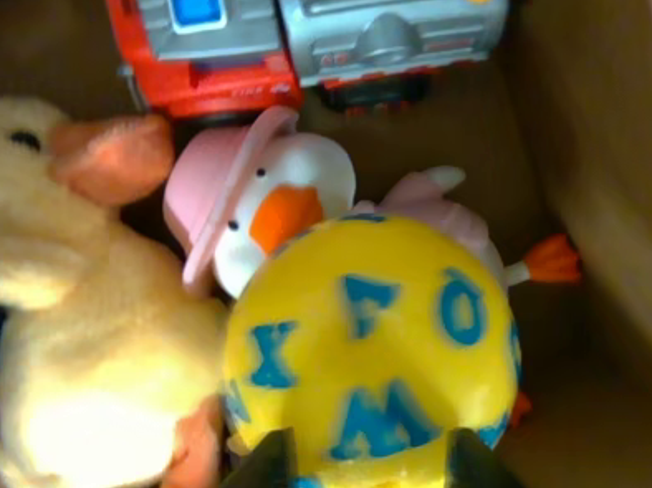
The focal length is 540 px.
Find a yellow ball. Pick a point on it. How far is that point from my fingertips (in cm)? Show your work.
Where the fingertips would meet: pixel (370, 457), depth ≈ 9.5 cm
Yellow ball: pixel (371, 333), depth ≈ 9.6 cm
Forward = object depth - fingertip depth = 9.6 - 9.5 = 0.1 cm
Right of the fingertips ≈ 0.0 cm
Down from the fingertips ≈ -2.2 cm
Distance = √(forward² + right² + down²) = √(0.1² + 0.0² + (-2.2)²) = 2.2 cm
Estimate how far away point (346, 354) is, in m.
0.10
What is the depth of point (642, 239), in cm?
12.8
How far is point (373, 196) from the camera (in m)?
0.19
